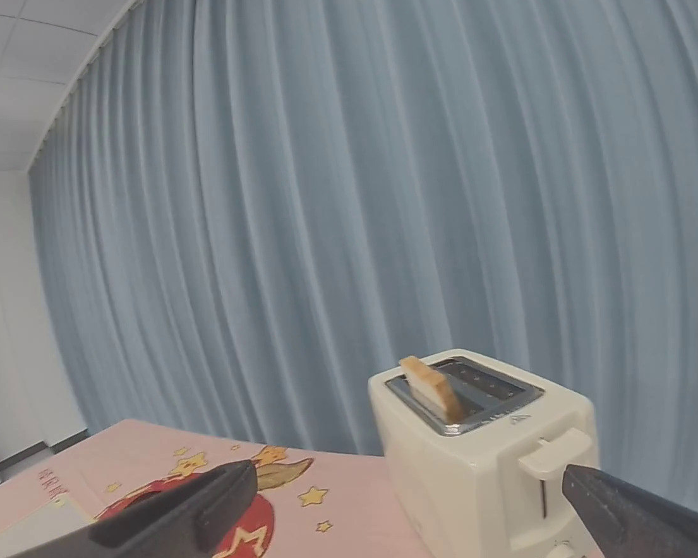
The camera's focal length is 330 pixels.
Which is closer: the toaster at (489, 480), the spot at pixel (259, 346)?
The toaster at (489, 480).
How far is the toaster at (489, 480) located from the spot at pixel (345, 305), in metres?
Roughly 0.870 m.
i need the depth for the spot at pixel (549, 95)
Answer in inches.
Roughly 26.6 in.
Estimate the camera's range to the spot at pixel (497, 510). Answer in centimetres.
Roughly 15.9 cm.
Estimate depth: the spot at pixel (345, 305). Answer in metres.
Roughly 1.025 m.
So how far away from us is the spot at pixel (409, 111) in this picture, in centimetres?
Roughly 83.5 cm.
